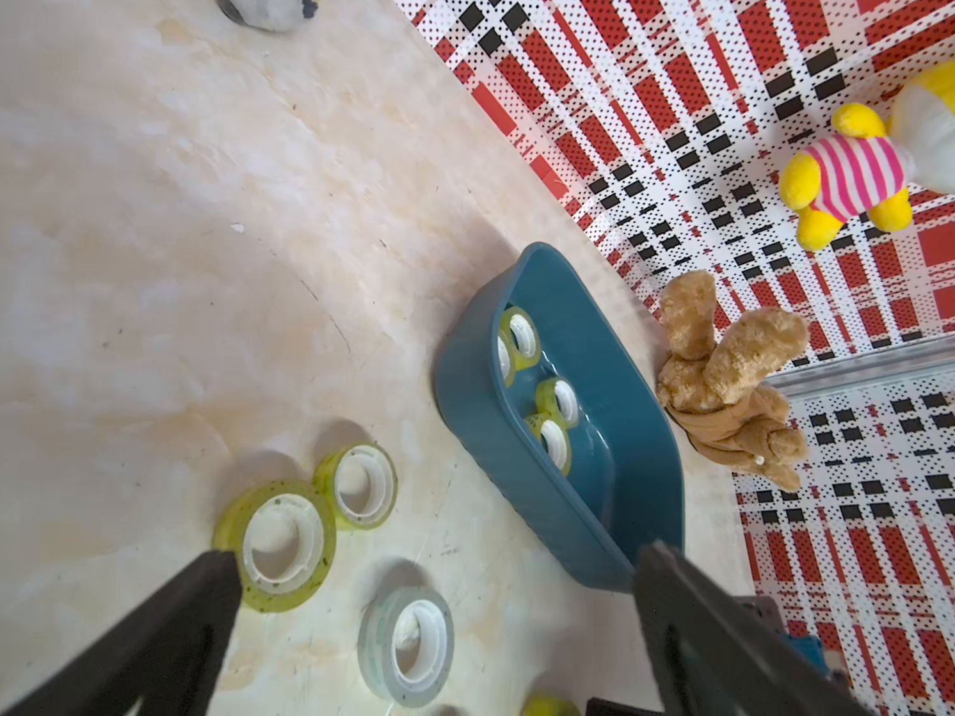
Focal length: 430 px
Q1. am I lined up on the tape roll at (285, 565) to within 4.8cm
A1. no

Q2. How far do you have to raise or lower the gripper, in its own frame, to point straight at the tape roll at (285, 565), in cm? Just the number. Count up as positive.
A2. -8.7

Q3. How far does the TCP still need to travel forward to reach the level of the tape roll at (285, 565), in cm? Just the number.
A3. 6.4

